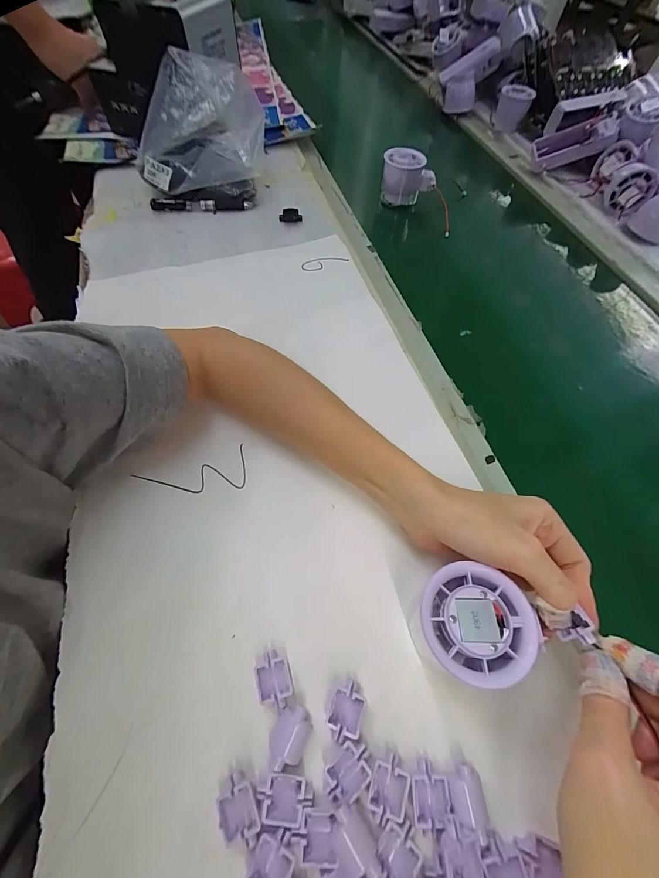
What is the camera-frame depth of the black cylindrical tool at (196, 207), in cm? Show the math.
Edge pixels: (150, 205), (254, 207)
Actual size across the view ≈ 14.1 cm
Size in pixels = √((254 - 150)² + (207 - 205)²) = 104 px
Focal length ≈ 340 px
Depth = focal length × actual size / size in pixels = 340 × 14.1 / 104 = 46.1 cm
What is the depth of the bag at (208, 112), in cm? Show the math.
Edge pixels: (177, 48), (177, 196)
Actual size across the view ≈ 18.9 cm
Size in pixels = 196 - 48 = 148 px
Depth = focal length × actual size / size in pixels = 340 × 18.9 / 148 = 43.4 cm
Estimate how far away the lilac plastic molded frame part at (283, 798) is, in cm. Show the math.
Edge pixels: (287, 773), (287, 829)
Actual size across the view ≈ 2.9 cm
Size in pixels = 829 - 773 = 56 px
Depth = focal length × actual size / size in pixels = 340 × 2.9 / 56 = 17.6 cm
